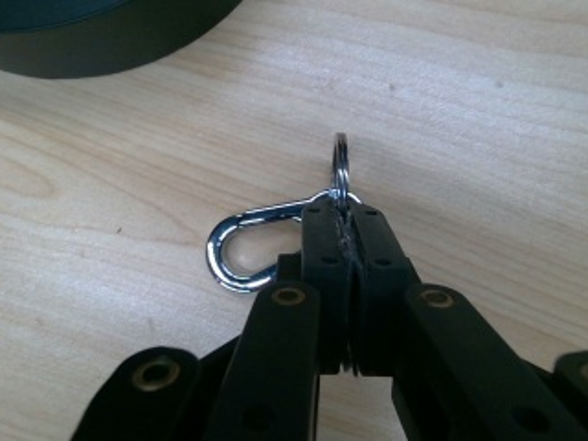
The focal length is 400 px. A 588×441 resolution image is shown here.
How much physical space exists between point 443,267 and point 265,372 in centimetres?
8.0

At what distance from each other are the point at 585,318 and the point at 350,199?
3.14 inches

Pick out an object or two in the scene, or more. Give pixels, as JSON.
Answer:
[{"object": "key ring", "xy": [243, 248]}]

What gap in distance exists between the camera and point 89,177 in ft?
0.411

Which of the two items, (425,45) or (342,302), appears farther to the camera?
(425,45)

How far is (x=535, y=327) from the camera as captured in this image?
118mm

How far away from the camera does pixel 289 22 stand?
0.123m

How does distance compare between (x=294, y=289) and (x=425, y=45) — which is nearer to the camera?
(x=294, y=289)

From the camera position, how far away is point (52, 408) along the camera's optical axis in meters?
0.124

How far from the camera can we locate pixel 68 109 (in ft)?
0.414

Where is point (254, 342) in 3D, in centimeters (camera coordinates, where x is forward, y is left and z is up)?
(6.2, 0.6, -1.9)

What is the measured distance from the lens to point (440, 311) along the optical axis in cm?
6.9

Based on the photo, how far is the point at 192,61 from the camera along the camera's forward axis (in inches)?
4.90

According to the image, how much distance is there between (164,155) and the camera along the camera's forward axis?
12.4 centimetres

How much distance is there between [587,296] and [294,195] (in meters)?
0.093

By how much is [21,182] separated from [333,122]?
0.325 feet

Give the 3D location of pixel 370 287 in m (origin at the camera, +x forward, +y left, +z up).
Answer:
(0.077, -0.015, -0.013)
